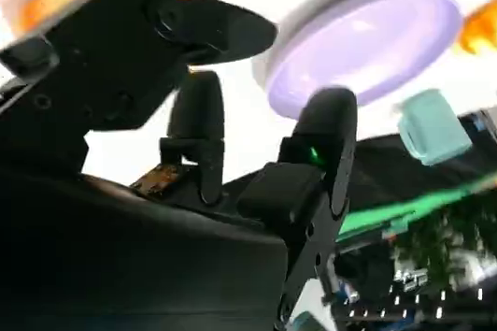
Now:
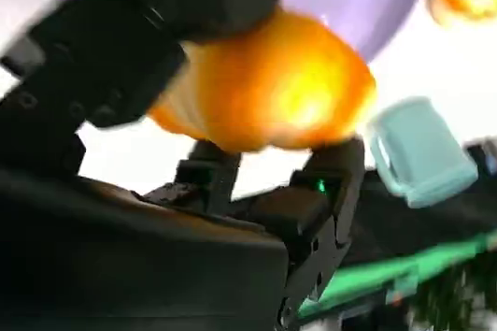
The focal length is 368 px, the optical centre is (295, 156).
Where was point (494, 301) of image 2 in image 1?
[472, 239]
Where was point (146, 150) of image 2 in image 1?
[252, 131]
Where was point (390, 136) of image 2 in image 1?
[412, 117]
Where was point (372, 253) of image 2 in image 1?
[378, 198]
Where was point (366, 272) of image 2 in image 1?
[372, 213]
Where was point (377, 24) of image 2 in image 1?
[418, 58]
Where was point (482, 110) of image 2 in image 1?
[476, 92]
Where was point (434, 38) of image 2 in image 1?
[450, 56]
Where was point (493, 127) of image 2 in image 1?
[484, 102]
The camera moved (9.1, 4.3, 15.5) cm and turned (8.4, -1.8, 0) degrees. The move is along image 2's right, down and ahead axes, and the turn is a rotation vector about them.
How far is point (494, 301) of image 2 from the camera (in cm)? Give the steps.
Match in image 1: (472, 239)
Lens distortion: small
Corrected for the turn = (472, 239) rotated by (-8.4, 1.8, 0) degrees = (495, 300)
Parallax in x = 495 - 494 = 1 px, too small to triangulate
Depth by eye ≈ 341.8 cm
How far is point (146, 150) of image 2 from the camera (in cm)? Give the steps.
Match in image 1: (252, 131)
Lens distortion: small
Corrected for the turn = (252, 131) rotated by (-8.4, 1.8, 0) degrees = (264, 185)
Parallax in x = 264 - 146 = 118 px
Pixels from centre = 264 - 295 = -31 px
Depth = (focal length * move right - pixels from centre * move ahead) / parallax = (368 * 9.1 - (-31) * 15.5) / 118 = (3348.8 - (-480.5)) / 118 = 3829.3 / 118 = 32.5 cm
